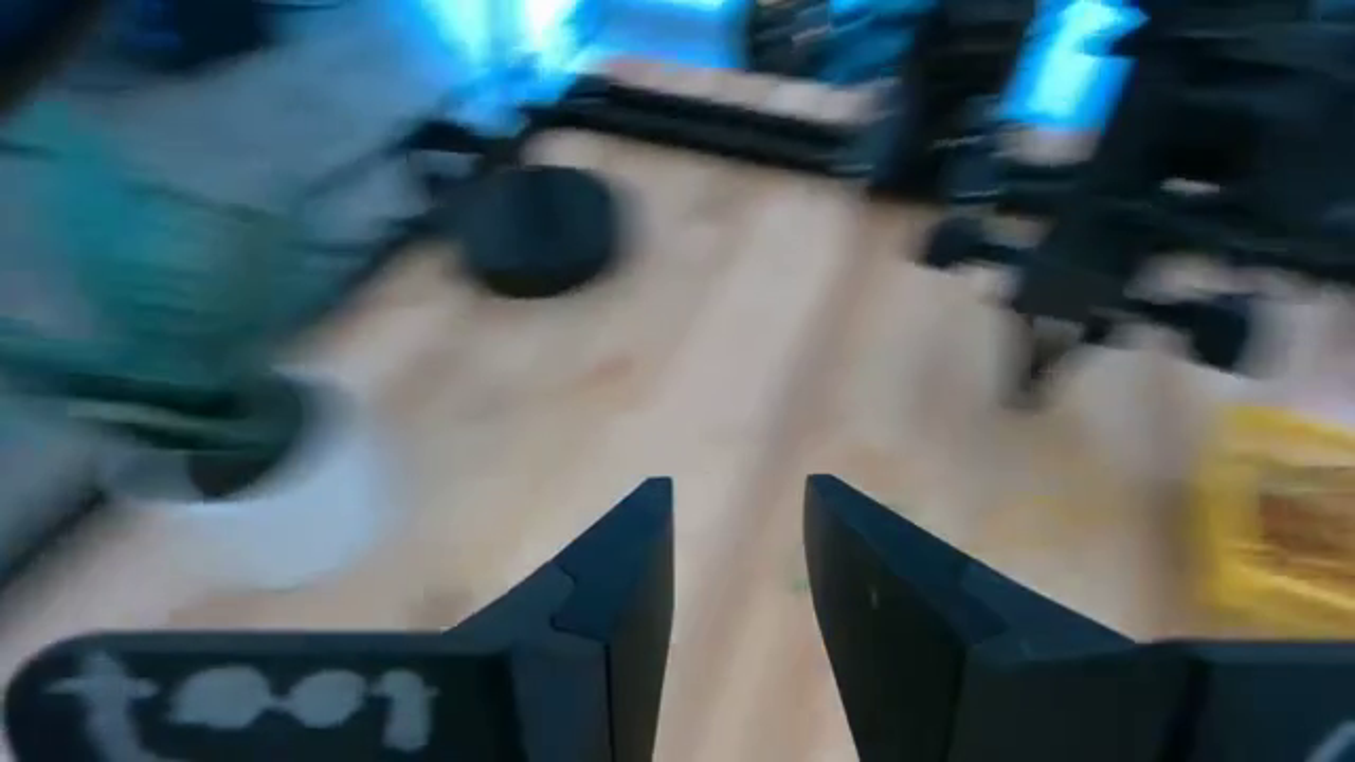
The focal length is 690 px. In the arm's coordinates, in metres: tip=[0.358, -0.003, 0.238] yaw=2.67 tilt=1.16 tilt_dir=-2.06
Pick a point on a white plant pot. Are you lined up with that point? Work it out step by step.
White plant pot: pixel (269, 538)
Spot straight below the gripper: below the picture
Error right in the picture ≈ -0.204 m
Error up in the picture ≈ 0.120 m
Picture right, in the arm's axes = (cos(yaw), sin(yaw)) = (cos(2.67), sin(2.67)) = (-0.891, 0.454)
Picture up, in the arm's axes = (-sin(yaw), cos(yaw)) = (-0.454, -0.891)
Move = error right * picture right + error up * picture up = -0.204 * (-0.891, 0.454) + 0.120 * (-0.454, -0.891) = (0.127, -0.200) m
New position = tip + move = (0.358, -0.003) + (0.127, -0.200) = (0.485, -0.203) m
Length of the move = sqrt(0.127^2 + (-0.200)^2) = 0.237 m
Lined up (within 0.02 m)? 0.237 >= 0.02, so no
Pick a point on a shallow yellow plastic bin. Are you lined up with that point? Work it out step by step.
Shallow yellow plastic bin: pixel (1277, 468)
Spot straight below the gripper: below the picture
Error right in the picture ≈ 0.323 m
Error up in the picture ≈ 0.174 m
Picture right, in the arm's axes = (cos(yaw), sin(yaw)) = (cos(2.67), sin(2.67)) = (-0.891, 0.454)
Picture up, in the arm's axes = (-sin(yaw), cos(yaw)) = (-0.454, -0.891)
Move = error right * picture right + error up * picture up = 0.323 * (-0.891, 0.454) + 0.174 * (-0.454, -0.891) = (-0.367, -0.008) m
New position = tip + move = (0.358, -0.003) + (-0.367, -0.008) = (-0.009, -0.011) m
Length of the move = sqrt((-0.367)^2 + (-0.008)^2) = 0.367 m
Lined up (within 0.02 m)? 0.367 >= 0.02, so no
